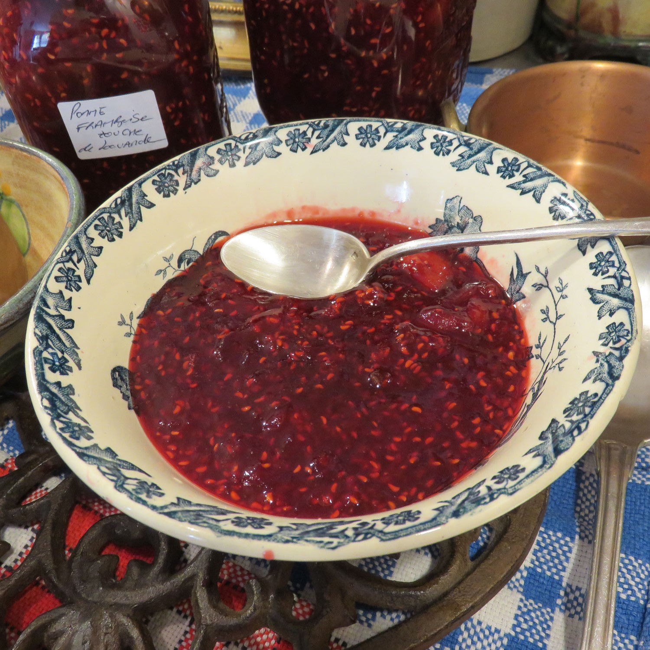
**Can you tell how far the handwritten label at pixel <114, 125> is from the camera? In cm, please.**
40 centimetres, roughly.

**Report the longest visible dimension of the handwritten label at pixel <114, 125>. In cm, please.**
around 4 centimetres

